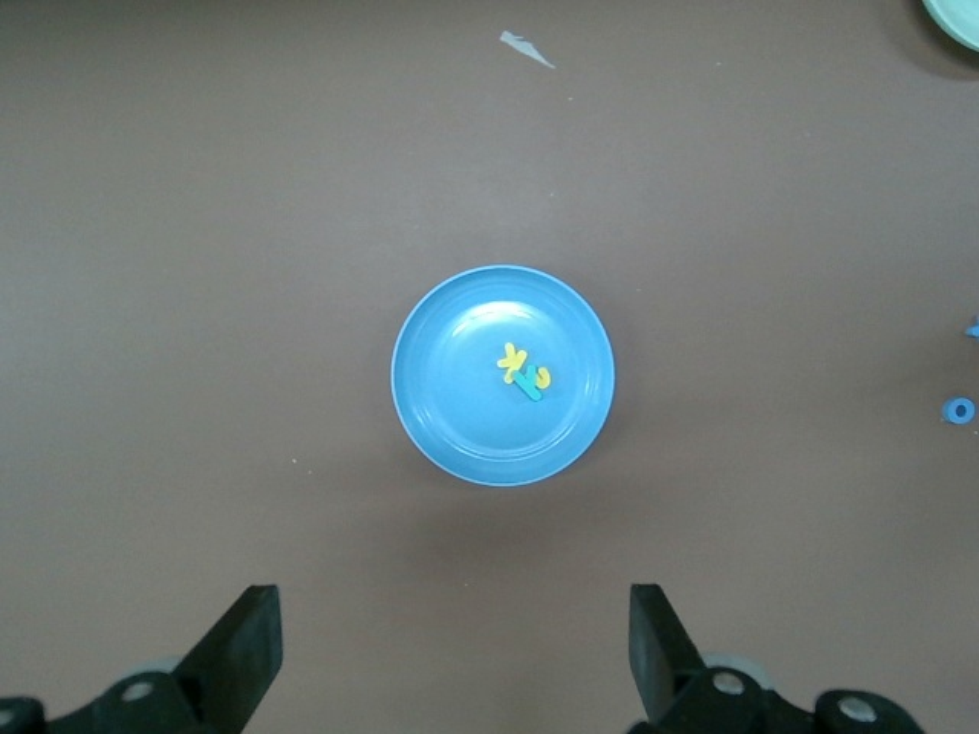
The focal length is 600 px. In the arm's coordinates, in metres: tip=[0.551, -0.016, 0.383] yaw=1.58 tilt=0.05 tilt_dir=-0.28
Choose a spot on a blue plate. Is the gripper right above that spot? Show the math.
Blue plate: pixel (500, 366)
Where the gripper would land: (488, 386)
Error right in the picture ≈ 0.011 m
Error up in the picture ≈ 0.018 m
Picture right, in the arm's axes = (cos(yaw), sin(yaw)) = (cos(1.58), sin(1.58)) = (-0.009, 1.000)
Picture up, in the arm's axes = (-sin(yaw), cos(yaw)) = (-1.000, -0.009)
Move = error right * picture right + error up * picture up = 0.011 * (-0.009, 1.000) + 0.018 * (-1.000, -0.009) = (-0.018, 0.011) m
New position = tip + move = (0.551, -0.016) + (-0.018, 0.011) = (0.533, -0.005) m
Distance to move = sqrt((-0.018)^2 + 0.011^2) = 0.021 m
Lined up (within 0.02 m)? 0.021 >= 0.02, so no
